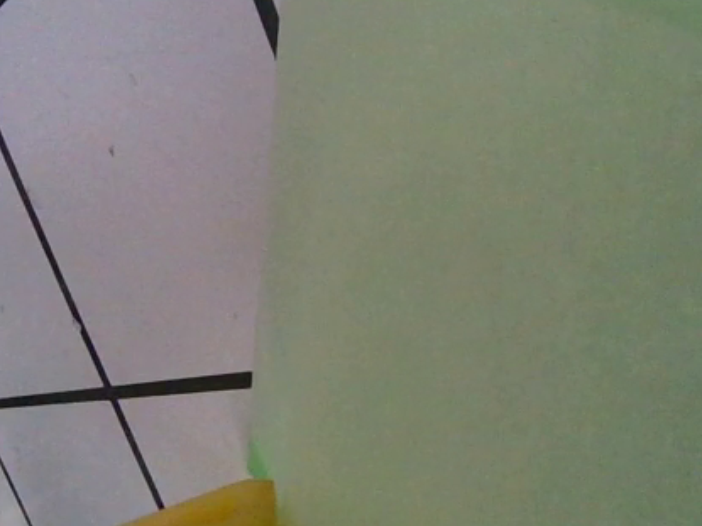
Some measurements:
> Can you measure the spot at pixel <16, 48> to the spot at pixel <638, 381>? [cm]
About 15.4 centimetres.
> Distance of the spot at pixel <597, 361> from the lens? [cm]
About 6.3 centimetres.
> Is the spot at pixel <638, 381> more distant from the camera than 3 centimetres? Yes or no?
Yes.
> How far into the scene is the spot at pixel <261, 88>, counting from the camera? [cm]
About 11.6 centimetres.
